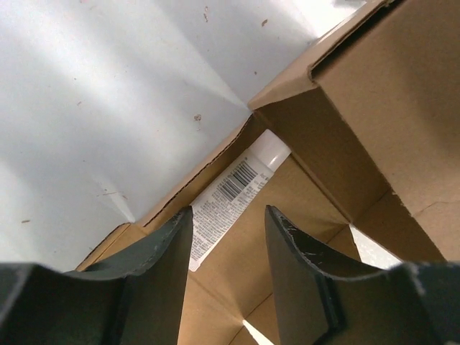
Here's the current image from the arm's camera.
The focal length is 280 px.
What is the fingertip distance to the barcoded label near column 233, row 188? About 0.014 meters from the barcoded label near column 233, row 188.
